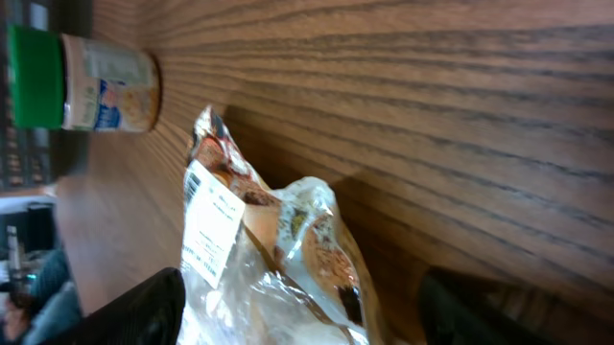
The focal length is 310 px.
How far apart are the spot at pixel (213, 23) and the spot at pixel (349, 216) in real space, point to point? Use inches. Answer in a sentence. The distance from the spot at pixel (213, 23) to the spot at pixel (349, 216) is 5in.
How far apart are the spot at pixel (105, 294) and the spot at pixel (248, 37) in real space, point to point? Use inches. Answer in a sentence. The distance from the spot at pixel (105, 294) to the spot at pixel (248, 37) is 16in.
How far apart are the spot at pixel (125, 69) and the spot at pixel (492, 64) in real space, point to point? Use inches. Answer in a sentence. The distance from the spot at pixel (125, 69) to the spot at pixel (492, 64) is 9in.
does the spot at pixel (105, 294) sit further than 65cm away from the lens No
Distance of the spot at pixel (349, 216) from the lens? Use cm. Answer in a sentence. In this image, the depth of the spot at pixel (349, 216) is roughly 12cm.
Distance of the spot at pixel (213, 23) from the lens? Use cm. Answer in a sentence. The camera sees the spot at pixel (213, 23) at a depth of 18cm.
